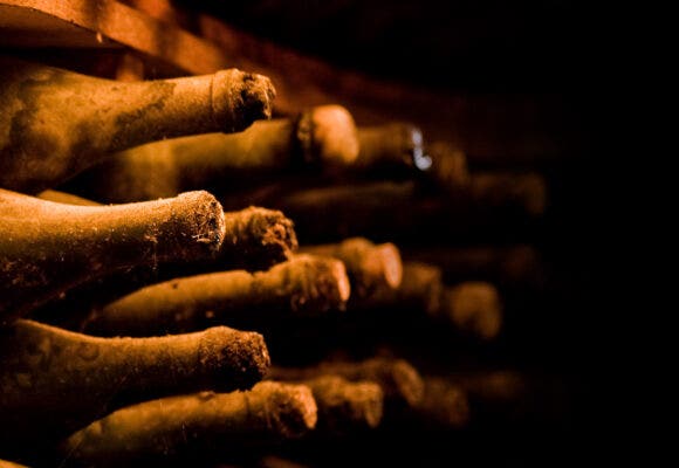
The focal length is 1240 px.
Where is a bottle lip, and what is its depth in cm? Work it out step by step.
Pixel: (240, 98)
Edge pixels: (212, 108), (275, 89)
Apparent size = √((275 - 212)² + (108 - 89)²) = 66 px
Actual size ≈ 2.9 cm
Distance = focal length × actual size / apparent size = 1240 × 2.9 / 66 = 54.5 cm
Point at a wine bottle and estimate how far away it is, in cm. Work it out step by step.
Pixel: (223, 157)
Edge pixels: (61, 187), (354, 131)
Apparent size = √((354 - 61)² + (187 - 131)²) = 298 px
Actual size ≈ 14.7 cm
Distance = focal length × actual size / apparent size = 1240 × 14.7 / 298 = 61.2 cm
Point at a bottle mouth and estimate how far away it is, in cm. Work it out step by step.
Pixel: (419, 151)
Edge pixels: (413, 128), (424, 170)
Apparent size = √((424 - 413)² + (170 - 128)²) = 43 px
Actual size ≈ 2.4 cm
Distance = focal length × actual size / apparent size = 1240 × 2.4 / 43 = 69.2 cm
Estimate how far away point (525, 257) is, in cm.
83.0
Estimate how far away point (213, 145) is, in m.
0.615
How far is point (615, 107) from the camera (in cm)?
90.8
